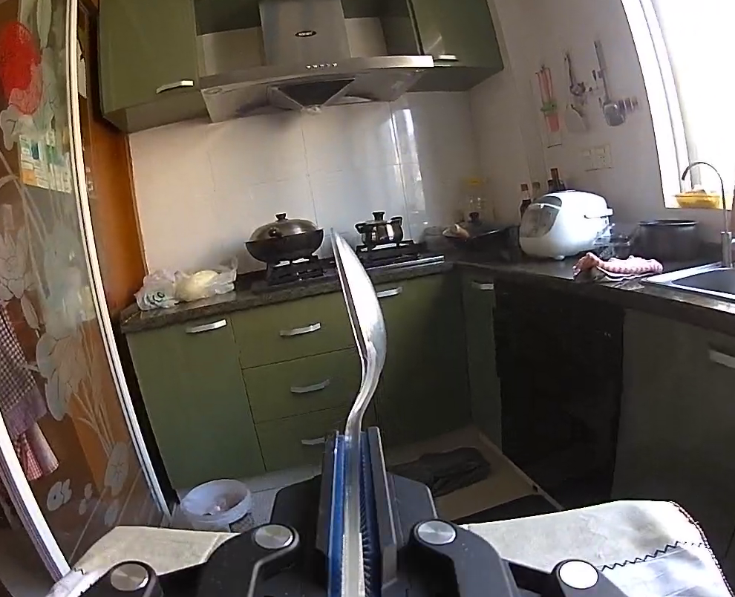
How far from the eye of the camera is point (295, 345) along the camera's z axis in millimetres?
1645

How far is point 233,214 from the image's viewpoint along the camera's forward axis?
80.32 inches

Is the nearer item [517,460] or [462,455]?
[517,460]

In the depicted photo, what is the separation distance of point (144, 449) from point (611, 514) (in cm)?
157.4

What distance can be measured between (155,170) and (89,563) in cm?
195.3

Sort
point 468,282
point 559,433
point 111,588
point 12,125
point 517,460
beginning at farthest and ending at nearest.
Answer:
point 468,282
point 517,460
point 559,433
point 12,125
point 111,588

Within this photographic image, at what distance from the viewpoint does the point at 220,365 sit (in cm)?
158.7

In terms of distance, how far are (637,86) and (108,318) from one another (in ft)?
6.564

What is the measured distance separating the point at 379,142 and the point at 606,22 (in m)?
1.232

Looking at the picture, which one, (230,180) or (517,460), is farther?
(230,180)

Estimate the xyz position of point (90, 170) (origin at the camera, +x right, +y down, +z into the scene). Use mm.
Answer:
(-988, -484, 1390)

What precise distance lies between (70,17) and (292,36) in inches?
36.52

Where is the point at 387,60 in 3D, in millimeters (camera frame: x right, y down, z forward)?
(90, -951, 1651)

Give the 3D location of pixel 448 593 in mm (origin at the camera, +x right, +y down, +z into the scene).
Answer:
(15, 49, 65)

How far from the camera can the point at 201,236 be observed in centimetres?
201.6

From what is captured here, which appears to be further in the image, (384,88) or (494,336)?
(384,88)

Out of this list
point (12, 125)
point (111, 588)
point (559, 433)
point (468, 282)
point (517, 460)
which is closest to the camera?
point (111, 588)

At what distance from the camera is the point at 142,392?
152.8 centimetres

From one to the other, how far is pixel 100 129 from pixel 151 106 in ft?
0.762

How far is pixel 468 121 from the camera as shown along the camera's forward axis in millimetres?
2268

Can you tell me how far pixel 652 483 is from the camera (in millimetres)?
821

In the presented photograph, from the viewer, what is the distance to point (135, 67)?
4.924 ft

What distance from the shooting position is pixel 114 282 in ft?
5.123
